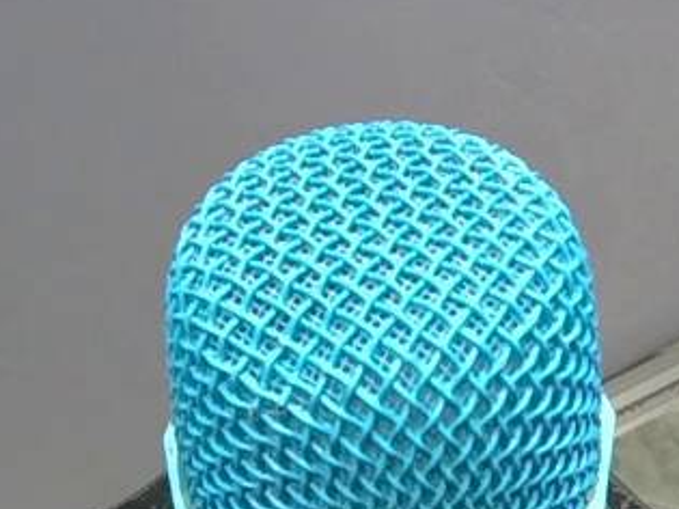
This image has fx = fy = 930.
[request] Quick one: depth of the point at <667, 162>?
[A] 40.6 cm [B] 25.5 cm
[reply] A
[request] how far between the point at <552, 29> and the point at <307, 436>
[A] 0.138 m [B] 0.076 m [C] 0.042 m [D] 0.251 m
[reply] D
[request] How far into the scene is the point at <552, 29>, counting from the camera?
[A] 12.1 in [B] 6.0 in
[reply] A
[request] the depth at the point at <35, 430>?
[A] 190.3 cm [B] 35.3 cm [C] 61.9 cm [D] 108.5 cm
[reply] B
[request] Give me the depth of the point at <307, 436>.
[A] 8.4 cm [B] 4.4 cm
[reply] A
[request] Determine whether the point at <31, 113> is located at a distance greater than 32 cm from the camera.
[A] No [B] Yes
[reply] A
